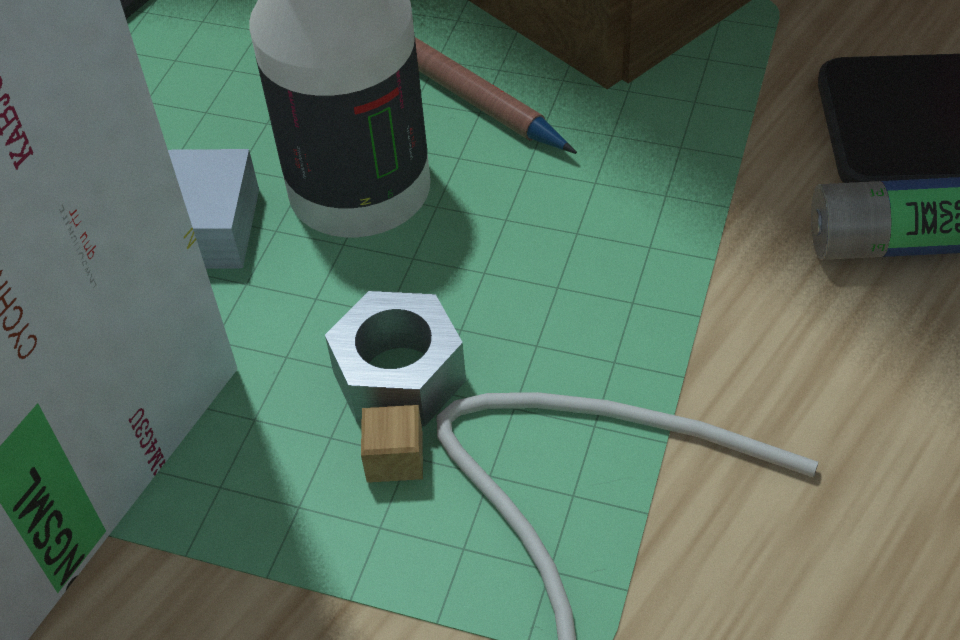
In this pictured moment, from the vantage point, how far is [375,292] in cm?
42.4

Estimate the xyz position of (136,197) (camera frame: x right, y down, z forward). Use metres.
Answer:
(-0.093, -0.033, 0.350)

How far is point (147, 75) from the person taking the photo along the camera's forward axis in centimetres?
53.3

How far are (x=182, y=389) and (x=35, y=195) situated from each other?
0.11m

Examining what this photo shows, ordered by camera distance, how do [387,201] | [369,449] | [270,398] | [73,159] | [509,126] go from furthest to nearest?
[509,126] → [387,201] → [270,398] → [369,449] → [73,159]

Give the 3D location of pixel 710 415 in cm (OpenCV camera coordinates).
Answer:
(7.3, 3.0, 41.2)

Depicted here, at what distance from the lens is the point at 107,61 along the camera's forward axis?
12.62 inches

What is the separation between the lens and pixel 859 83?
1.630 ft

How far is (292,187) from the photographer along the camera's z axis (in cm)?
46.3

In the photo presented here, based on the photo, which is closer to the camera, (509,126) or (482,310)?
(482,310)

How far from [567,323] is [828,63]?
0.16 m

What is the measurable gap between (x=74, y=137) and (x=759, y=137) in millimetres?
271

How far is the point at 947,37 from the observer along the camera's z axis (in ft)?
1.72

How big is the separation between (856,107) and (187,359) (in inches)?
10.43

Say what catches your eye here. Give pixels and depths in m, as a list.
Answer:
- pen (487, 97): 0.499 m
- battery (886, 218): 0.432 m

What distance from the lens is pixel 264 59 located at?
0.42 metres

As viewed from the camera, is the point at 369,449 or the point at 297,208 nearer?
the point at 369,449

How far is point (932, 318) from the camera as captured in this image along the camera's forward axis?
0.43m
